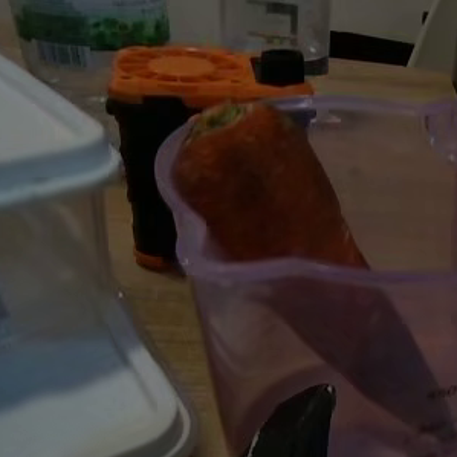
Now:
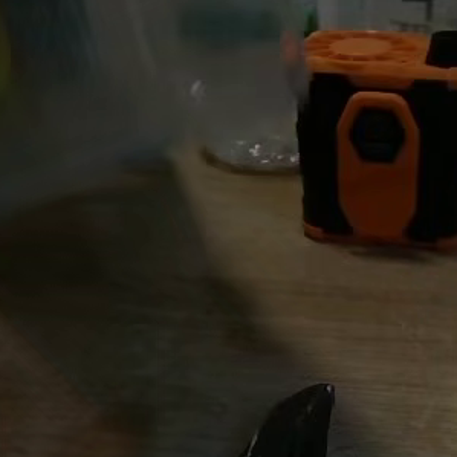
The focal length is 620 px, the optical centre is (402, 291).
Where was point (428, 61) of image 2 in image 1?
[260, 81]
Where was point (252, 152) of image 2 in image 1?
hidden
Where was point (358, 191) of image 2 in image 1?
hidden
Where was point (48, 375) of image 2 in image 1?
out of view
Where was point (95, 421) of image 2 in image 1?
out of view
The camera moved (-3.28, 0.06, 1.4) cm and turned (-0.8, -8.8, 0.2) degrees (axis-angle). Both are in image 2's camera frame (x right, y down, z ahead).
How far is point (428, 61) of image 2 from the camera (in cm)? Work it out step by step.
Match in image 1: (260, 81)
Lens distortion: small
Without the rotation = (260, 81) rotated by (0.8, 8.8, -0.2) degrees = (356, 77)
Parallax in x = 356 - 428 = -72 px
Pixels from centre = 356 - 402 = -46 px
Depth = (focal length × move right - pixels from centre × move ahead) / parallax = (620 × (-3.28) - (-46) × 1.4) / (-72) = (-2033.6 - (-64.4)) / (-72) = -1969.2 / (-72) = 27.4 cm
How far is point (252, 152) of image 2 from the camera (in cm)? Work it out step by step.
Match in image 1: hidden, so can't triangulate
Depth by eye ≈ 38.5 cm
